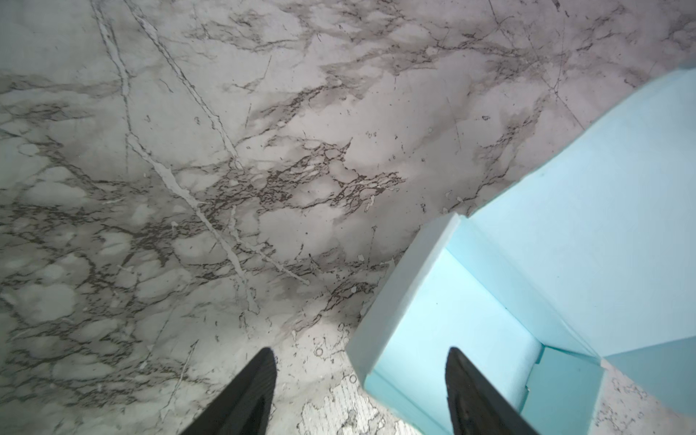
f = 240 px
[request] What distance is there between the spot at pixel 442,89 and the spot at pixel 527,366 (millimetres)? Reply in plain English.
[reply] Roughly 245 millimetres in a straight line.
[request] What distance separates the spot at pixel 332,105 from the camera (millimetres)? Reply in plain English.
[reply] The depth is 216 millimetres.
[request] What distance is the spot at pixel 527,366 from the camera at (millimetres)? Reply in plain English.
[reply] Somewhere near 200 millimetres.
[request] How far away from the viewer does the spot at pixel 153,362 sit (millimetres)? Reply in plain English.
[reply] Around 157 millimetres.
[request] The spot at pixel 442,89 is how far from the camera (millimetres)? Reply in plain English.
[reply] 242 millimetres, roughly.
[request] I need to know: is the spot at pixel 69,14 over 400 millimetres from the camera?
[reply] no
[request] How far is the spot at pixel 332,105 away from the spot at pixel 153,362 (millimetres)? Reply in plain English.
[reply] They're about 221 millimetres apart.
